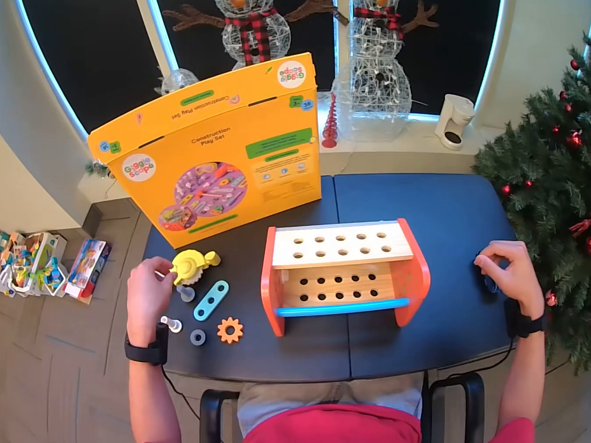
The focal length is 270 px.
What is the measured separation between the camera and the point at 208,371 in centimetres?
45.1

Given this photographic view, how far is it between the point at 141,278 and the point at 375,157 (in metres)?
1.204

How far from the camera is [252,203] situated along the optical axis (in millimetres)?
594

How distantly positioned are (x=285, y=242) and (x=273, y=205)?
191mm

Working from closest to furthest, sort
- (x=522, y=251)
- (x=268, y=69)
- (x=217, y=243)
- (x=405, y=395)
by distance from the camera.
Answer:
(x=522, y=251)
(x=268, y=69)
(x=405, y=395)
(x=217, y=243)

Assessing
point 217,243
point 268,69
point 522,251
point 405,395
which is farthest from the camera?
point 217,243

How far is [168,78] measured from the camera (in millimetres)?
940

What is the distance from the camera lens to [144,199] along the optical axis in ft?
1.532

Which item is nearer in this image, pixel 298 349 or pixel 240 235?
pixel 298 349

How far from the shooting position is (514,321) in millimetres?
315

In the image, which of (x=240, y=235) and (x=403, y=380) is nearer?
(x=403, y=380)

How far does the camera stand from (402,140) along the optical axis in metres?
1.253

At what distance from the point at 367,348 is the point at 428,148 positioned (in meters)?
1.149

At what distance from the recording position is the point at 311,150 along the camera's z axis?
0.525 m

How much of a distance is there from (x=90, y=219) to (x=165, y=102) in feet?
5.188

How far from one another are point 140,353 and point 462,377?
2.004 ft

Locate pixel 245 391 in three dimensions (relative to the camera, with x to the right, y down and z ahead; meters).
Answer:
(-0.109, 0.373, 0.496)

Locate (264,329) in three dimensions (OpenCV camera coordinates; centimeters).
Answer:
(-6.0, 21.0, 49.1)

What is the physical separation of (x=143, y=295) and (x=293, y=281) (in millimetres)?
293

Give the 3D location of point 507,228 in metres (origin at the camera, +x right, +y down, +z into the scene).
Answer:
(0.595, 0.012, 0.582)

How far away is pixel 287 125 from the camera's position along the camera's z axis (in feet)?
1.509

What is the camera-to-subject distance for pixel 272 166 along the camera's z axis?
532 millimetres
